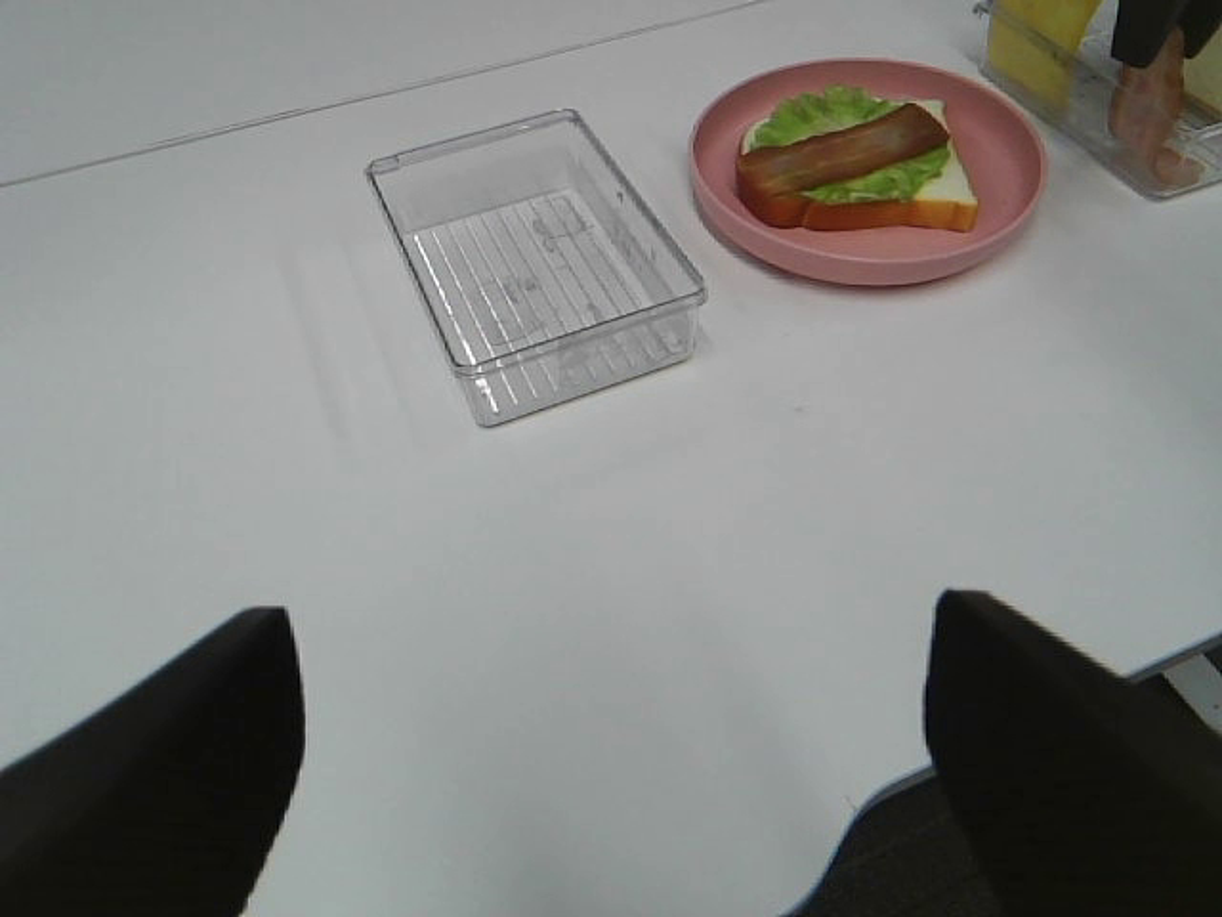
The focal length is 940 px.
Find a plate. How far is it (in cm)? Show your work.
Position in the image: (999, 148)
Opposite edges: (692, 172), (1045, 172)
Size in the image = 1045 - 692 = 353 px
Actual size ≈ 20.4 cm
Depth = focal length · actual size / size in the image = 940 · 20.4 / 353 = 54.3 cm
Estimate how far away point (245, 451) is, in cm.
47.2
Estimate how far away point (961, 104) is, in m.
0.608
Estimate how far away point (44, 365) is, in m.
0.519
